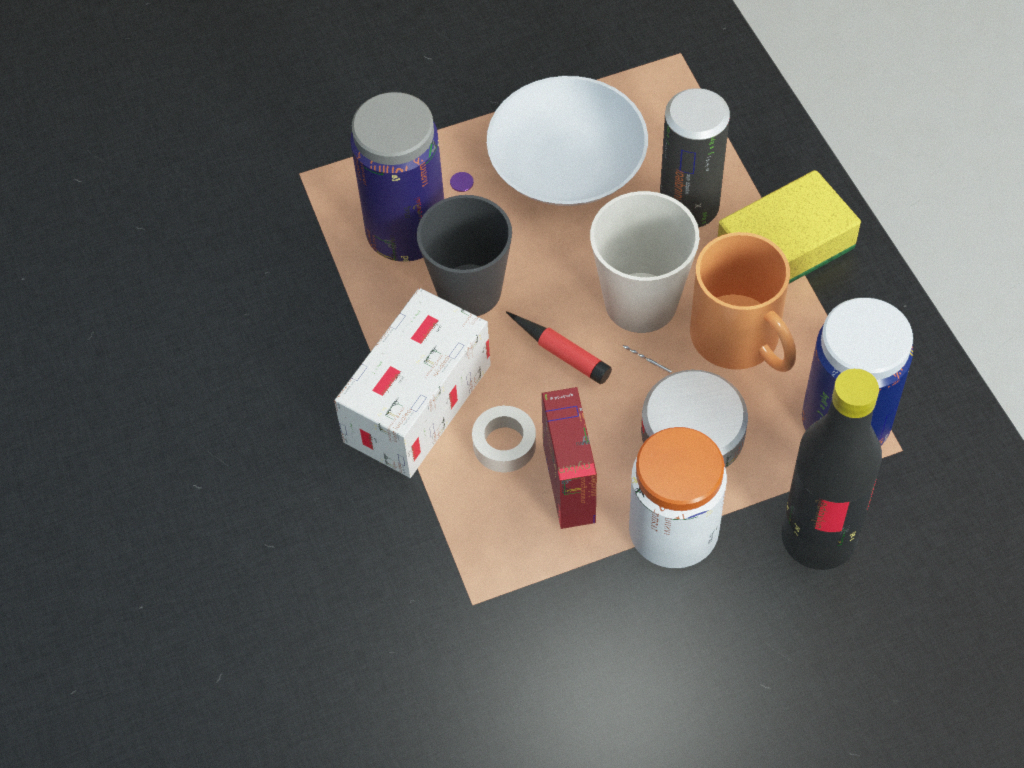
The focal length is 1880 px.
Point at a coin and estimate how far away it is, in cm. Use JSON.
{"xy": [461, 181], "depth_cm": 167.3}
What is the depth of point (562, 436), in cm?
144.2
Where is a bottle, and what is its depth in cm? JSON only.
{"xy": [834, 476], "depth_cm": 134.7}
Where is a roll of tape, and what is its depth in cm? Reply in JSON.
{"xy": [504, 421], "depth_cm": 153.6}
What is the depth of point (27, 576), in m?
1.489
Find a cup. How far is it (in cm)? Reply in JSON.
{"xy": [643, 250], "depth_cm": 159.2}
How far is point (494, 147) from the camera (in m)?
1.656
